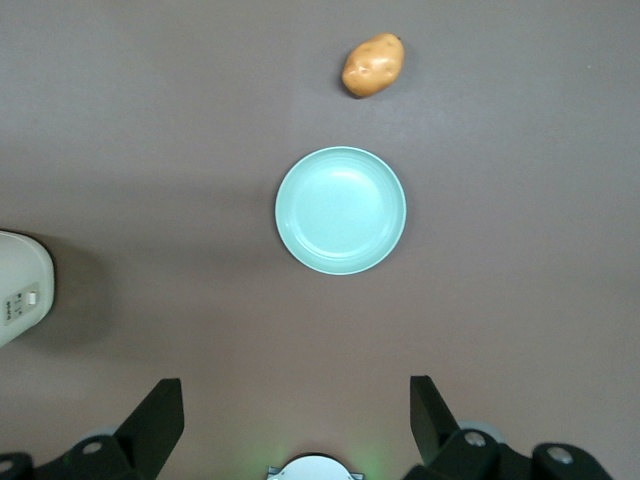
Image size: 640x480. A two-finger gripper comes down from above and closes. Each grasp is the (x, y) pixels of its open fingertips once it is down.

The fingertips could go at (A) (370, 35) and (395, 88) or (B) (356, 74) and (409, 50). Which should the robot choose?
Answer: A

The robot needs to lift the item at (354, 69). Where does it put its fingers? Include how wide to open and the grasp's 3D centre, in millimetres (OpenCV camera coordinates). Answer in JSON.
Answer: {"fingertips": [[359, 38], [385, 96]], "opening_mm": 86, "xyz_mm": [68, -243, 540]}

